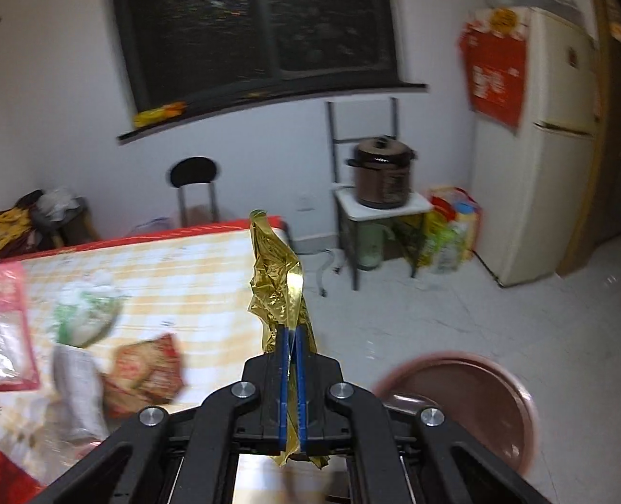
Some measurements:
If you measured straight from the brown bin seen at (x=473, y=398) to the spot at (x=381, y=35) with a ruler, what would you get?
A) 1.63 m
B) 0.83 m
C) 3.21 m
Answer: A) 1.63 m
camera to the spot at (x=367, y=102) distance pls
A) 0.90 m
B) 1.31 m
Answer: B) 1.31 m
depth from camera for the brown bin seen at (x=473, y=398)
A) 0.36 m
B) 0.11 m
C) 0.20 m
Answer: A) 0.36 m
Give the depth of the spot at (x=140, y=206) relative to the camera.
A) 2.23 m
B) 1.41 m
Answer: B) 1.41 m
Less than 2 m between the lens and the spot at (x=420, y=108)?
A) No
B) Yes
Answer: B) Yes
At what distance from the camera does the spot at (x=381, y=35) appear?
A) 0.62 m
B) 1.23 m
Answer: B) 1.23 m
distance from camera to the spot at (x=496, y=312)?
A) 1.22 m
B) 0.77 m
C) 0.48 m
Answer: A) 1.22 m
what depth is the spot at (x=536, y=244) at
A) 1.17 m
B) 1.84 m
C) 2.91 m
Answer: A) 1.17 m
